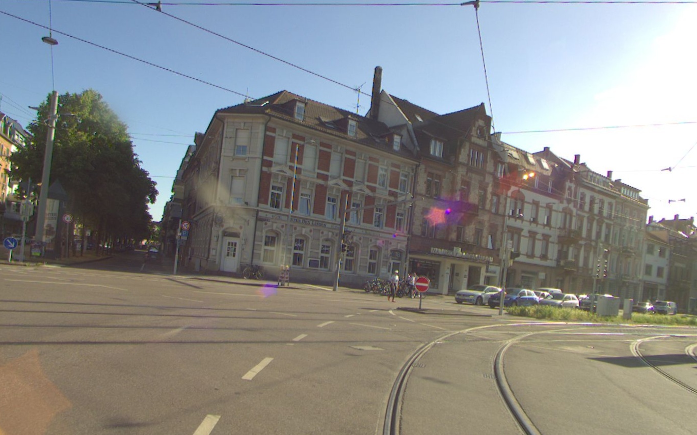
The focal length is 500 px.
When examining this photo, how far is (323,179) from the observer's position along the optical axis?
128 ft

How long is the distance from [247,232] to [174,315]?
24867mm

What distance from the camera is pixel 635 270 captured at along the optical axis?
73.2 meters

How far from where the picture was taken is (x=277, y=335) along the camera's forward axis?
9.59m

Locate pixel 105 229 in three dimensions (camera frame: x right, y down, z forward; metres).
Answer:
(-29.66, 1.35, 60.53)

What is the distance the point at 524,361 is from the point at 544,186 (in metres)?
52.8

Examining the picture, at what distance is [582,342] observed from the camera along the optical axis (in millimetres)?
15012

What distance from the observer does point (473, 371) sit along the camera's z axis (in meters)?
8.08

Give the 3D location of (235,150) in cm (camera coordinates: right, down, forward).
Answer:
(-811, -456, 3623)

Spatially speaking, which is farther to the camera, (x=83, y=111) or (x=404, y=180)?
(x=404, y=180)

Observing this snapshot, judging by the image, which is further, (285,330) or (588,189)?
(588,189)

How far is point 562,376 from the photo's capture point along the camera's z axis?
843 cm

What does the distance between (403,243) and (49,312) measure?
1447 inches

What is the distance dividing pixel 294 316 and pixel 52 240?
28171 mm

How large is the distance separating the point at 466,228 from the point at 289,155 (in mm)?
20238

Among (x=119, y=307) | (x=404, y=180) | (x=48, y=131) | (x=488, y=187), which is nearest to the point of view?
(x=119, y=307)

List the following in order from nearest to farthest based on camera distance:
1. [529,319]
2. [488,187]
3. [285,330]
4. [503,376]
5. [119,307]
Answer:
[503,376] → [285,330] → [119,307] → [529,319] → [488,187]

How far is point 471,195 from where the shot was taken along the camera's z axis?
49.1m

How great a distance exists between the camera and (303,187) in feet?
125

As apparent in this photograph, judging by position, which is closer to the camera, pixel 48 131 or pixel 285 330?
pixel 285 330

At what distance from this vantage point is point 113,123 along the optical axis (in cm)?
3919

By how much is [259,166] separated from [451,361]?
28.6 metres

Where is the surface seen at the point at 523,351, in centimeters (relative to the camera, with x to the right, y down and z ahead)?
(396, 292, 1130)
